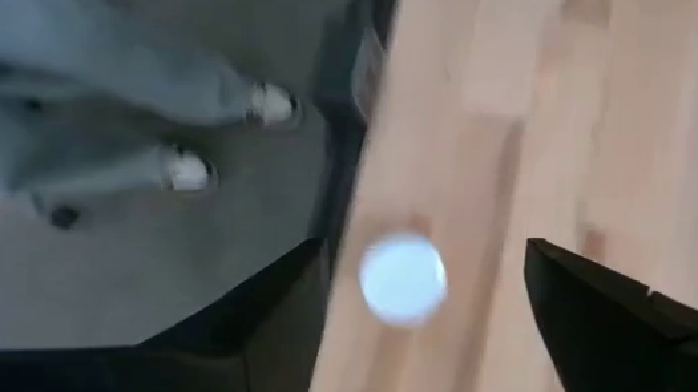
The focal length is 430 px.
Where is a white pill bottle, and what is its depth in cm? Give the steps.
Position in the image: (404, 278)
Opposite edges: (359, 279), (446, 279)
Size in pixels = 446 - 359 = 87 px
True size ≈ 3.8 cm
Depth = focal length * true size / size in pixels = 430 * 3.8 / 87 = 18.8 cm
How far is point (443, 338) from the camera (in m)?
0.254
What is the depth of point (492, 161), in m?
0.265
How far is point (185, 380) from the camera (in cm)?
4.4
